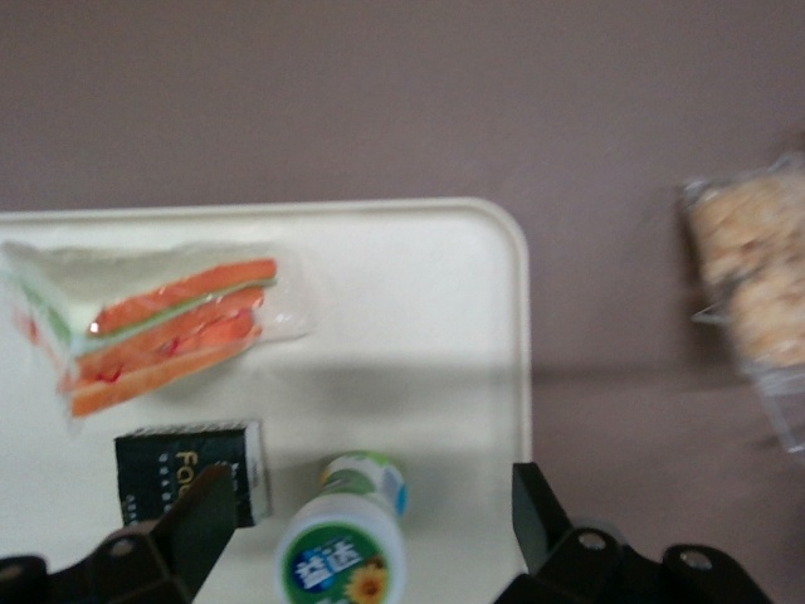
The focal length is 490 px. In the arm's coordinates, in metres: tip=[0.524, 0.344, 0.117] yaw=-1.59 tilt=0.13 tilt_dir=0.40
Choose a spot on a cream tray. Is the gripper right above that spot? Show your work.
Cream tray: at (415, 327)
Where the gripper would land: (404, 392)
Offset right in the picture ≈ 0.007 m
Offset up in the picture ≈ 0.037 m
Picture right, in the arm's axes = (cos(yaw), sin(yaw)) = (cos(-1.59), sin(-1.59)) = (-0.019, -1.000)
Picture up, in the arm's axes = (-sin(yaw), cos(yaw)) = (1.000, -0.019)
Move = offset right × picture right + offset up × picture up = 0.007 × (-0.019, -1.000) + 0.037 × (1.000, -0.019) = (0.037, -0.008) m
Target = tip + move = (0.524, 0.344) + (0.037, -0.008) = (0.561, 0.336) m
Length of the move = √(0.037² + (-0.008)²) = 0.038 m
Lined up (within 0.02 m)? 0.038 ≥ 0.02, so no
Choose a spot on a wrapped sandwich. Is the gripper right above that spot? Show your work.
Wrapped sandwich: at (164, 327)
Where the gripper would land: (404, 392)
Offset right in the picture ≈ -0.098 m
Offset up in the picture ≈ 0.043 m
Picture right, in the arm's axes = (cos(yaw), sin(yaw)) = (cos(-1.59), sin(-1.59)) = (-0.019, -1.000)
Picture up, in the arm's axes = (-sin(yaw), cos(yaw)) = (1.000, -0.019)
Move = offset right × picture right + offset up × picture up = -0.098 × (-0.019, -1.000) + 0.043 × (1.000, -0.019) = (0.045, 0.097) m
Target = tip + move = (0.524, 0.344) + (0.045, 0.097) = (0.569, 0.441) m
Length of the move = √(0.045² + 0.097²) = 0.107 m
Lined up (within 0.02 m)? 0.107 ≥ 0.02, so no
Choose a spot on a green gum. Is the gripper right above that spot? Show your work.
Green gum: at (342, 535)
Where the gripper would land: (404, 392)
Offset right in the picture ≈ -0.020 m
Offset up in the picture ≈ -0.042 m
Picture right, in the arm's axes = (cos(yaw), sin(yaw)) = (cos(-1.59), sin(-1.59)) = (-0.019, -1.000)
Picture up, in the arm's axes = (-sin(yaw), cos(yaw)) = (1.000, -0.019)
Move = offset right × picture right + offset up × picture up = -0.020 × (-0.019, -1.000) + (-0.042) × (1.000, -0.019) = (-0.042, 0.021) m
Target = tip + move = (0.524, 0.344) + (-0.042, 0.021) = (0.482, 0.365) m
Length of the move = √((-0.042)² + 0.021²) = 0.047 m
Lined up (within 0.02 m)? 0.047 ≥ 0.02, so no
